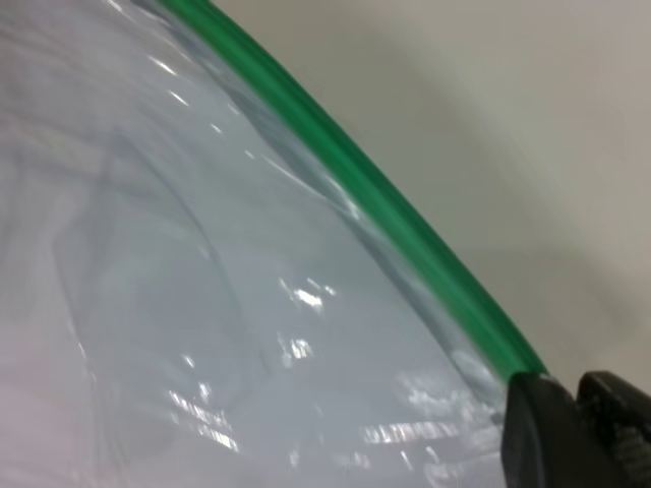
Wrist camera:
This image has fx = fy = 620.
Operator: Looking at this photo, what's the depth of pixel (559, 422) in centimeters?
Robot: 10.3
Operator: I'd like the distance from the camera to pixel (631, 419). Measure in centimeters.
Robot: 10.8
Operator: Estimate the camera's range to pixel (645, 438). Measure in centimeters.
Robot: 10.4
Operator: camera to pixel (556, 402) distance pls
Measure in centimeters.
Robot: 11.0
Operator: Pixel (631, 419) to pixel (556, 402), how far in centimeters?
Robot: 1.3
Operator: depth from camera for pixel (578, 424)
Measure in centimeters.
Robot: 10.4
